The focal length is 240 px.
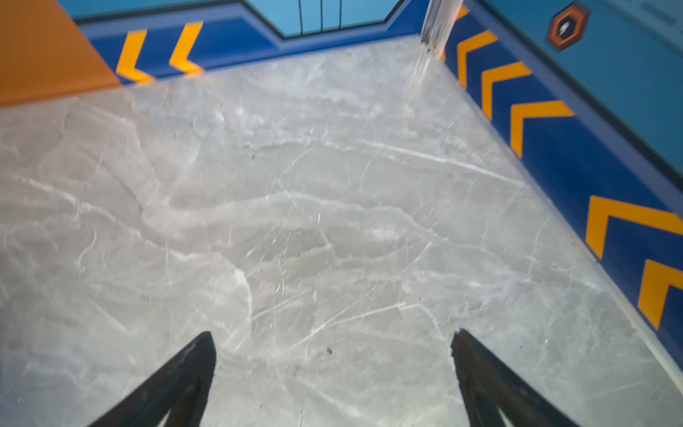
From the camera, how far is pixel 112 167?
315 millimetres

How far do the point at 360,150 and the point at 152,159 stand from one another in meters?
0.282

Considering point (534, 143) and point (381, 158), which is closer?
point (381, 158)

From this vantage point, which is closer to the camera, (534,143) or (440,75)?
(534,143)

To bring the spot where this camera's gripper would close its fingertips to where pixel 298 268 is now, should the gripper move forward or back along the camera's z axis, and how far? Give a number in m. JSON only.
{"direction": "forward", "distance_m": 0.167}

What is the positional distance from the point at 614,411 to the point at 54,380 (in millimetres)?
497

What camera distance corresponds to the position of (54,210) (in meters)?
0.286

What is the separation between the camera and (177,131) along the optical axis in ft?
1.133

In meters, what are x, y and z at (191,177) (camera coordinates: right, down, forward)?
(-0.185, -0.036, 0.311)

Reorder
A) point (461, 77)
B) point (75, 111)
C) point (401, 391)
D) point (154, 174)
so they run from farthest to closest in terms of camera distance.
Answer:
point (461, 77), point (75, 111), point (154, 174), point (401, 391)

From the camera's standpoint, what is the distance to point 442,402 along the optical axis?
0.212m

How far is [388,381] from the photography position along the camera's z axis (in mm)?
218

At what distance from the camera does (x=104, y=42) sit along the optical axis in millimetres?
362

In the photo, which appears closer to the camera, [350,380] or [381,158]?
[350,380]

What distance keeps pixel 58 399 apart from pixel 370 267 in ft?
0.983

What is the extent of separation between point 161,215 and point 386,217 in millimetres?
270

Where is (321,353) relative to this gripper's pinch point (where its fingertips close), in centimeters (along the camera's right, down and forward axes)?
(-1.1, 7.9, 13.3)

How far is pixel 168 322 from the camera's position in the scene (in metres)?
0.236

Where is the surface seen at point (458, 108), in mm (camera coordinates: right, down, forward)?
(194, -144, 377)

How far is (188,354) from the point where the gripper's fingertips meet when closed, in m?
0.050

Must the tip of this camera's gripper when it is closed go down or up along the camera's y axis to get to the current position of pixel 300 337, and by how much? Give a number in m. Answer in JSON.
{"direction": "down", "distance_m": 0.068}

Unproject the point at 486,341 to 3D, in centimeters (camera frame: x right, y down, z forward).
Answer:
(14.9, 12.3, 23.4)

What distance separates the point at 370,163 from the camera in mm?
326

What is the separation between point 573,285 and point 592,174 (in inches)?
5.72

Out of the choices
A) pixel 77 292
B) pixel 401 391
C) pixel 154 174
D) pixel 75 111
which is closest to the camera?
pixel 401 391

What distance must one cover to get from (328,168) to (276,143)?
0.274 ft

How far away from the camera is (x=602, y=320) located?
9.62 inches
